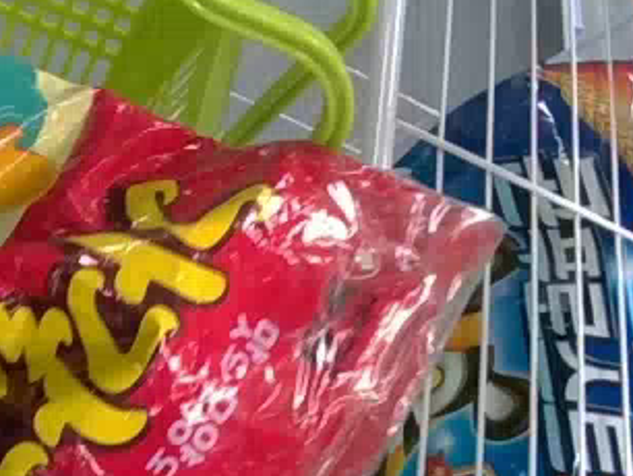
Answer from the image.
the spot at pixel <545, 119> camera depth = 44.2cm
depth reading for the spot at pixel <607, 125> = 43.7cm
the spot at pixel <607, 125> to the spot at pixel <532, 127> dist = 3.7cm
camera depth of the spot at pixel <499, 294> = 43.1cm
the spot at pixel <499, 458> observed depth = 40.1cm
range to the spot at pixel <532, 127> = 43.5cm
